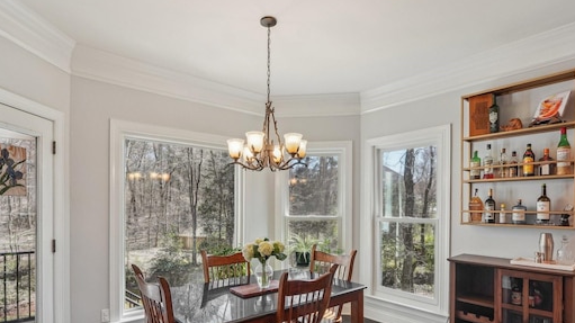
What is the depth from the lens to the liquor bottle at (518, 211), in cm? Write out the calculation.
Edge pixels: (519, 198), (519, 223)
Physical span across the view ≈ 20.1 cm
Span in the image = 223 - 198 = 25 px
Focal length ≈ 340 px
Depth = focal length × physical span / span in the image = 340 × 20.1 / 25 = 273.4 cm
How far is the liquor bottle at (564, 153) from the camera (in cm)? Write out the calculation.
Edge pixels: (563, 126), (563, 175)
Physical span across the view ≈ 35.8 cm
Span in the image = 175 - 126 = 49 px
Depth = focal length × physical span / span in the image = 340 × 35.8 / 49 = 248.4 cm
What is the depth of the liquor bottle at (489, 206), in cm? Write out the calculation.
Edge pixels: (490, 188), (489, 223)
Physical span across the view ≈ 30.2 cm
Span in the image = √((490 - 489)² + (223 - 188)²) = 35 px
Depth = focal length × physical span / span in the image = 340 × 30.2 / 35 = 293.4 cm
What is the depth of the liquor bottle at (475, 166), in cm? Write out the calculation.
Edge pixels: (475, 150), (474, 179)
Physical span across the view ≈ 25.6 cm
Span in the image = √((475 - 474)² + (179 - 150)²) = 29 px
Depth = focal length × physical span / span in the image = 340 × 25.6 / 29 = 300.1 cm
